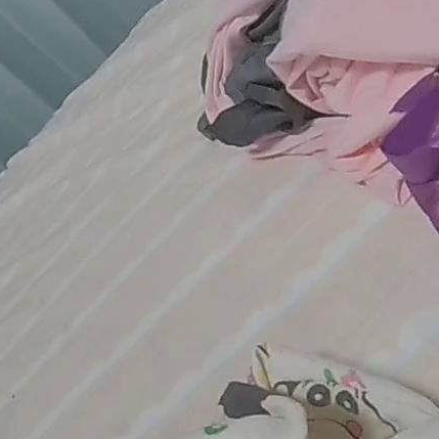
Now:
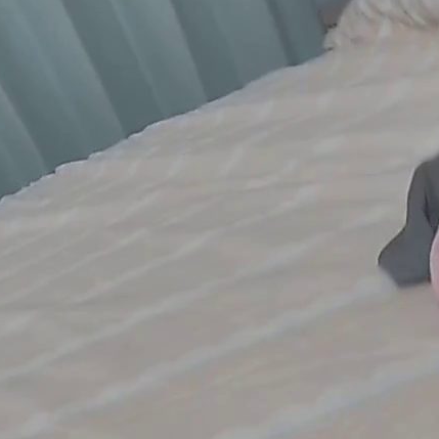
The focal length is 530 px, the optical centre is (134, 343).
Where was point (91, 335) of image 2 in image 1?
[51, 258]
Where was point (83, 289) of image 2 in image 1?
[41, 235]
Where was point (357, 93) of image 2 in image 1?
[196, 11]
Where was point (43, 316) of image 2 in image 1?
[21, 264]
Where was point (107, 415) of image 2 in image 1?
[67, 294]
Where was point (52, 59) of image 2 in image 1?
out of view
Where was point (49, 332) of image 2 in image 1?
[27, 271]
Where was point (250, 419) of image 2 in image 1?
[137, 254]
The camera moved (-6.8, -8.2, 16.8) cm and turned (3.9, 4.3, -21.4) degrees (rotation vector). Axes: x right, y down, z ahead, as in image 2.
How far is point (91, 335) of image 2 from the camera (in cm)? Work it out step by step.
Match in image 1: (51, 258)
Lens distortion: small
Without the rotation = (51, 258) rotated by (-3.9, -4.3, 21.4) degrees = (42, 261)
Shift in y = 261 - 335 = -74 px
Pixels from centre = 261 - 343 = -82 px
Depth = (focal length * move down - pixels from centre * move ahead) / shift = (530 * (-8.2) - (-82) * 16.8) / (-74) = (-4346 - (-1377.6)) / (-74) = -2968.4 / (-74) = 40.1 cm
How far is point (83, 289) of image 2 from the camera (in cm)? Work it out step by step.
Match in image 1: (41, 235)
Lens distortion: small
Without the rotation = (41, 235) rotated by (-3.9, -4.3, 21.4) degrees = (41, 236)
Shift in y = 236 - 289 = -53 px
Pixels from centre = 236 - 343 = -107 px
Depth = (focal length * move down - pixels from centre * move ahead) / shift = (530 * (-8.2) - (-107) * 16.8) / (-53) = (-4346 - (-1797.6)) / (-53) = -2548.4 / (-53) = 48.1 cm
